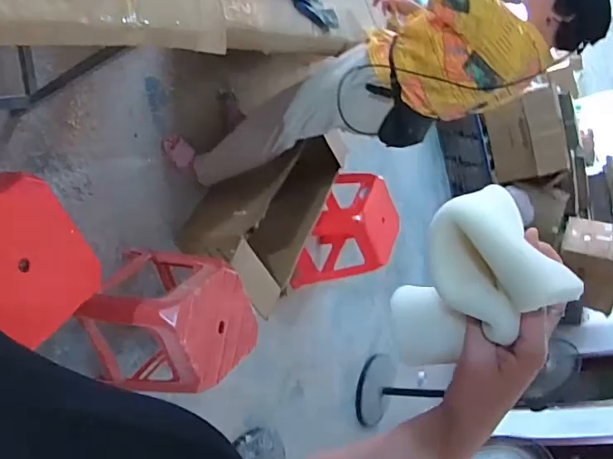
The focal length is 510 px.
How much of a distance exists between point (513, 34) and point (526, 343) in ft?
3.265

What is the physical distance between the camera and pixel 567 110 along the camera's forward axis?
152.36 inches

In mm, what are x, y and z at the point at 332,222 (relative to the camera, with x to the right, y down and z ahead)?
(119, -30, 2344)

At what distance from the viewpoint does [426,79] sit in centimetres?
125.1

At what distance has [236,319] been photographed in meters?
1.322

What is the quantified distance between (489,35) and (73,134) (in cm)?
121.5

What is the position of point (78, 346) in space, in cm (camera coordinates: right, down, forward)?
(-62.4, 34.9, 132.4)

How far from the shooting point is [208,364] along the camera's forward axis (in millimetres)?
1224

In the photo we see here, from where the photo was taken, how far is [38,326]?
3.032 ft

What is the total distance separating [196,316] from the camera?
1199 millimetres

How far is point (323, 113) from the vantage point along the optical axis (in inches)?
54.58

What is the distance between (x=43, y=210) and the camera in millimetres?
896

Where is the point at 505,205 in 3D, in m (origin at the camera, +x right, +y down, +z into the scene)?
(0.131, -0.011, 0.311)

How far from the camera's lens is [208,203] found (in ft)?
5.785

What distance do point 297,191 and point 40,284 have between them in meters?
1.339
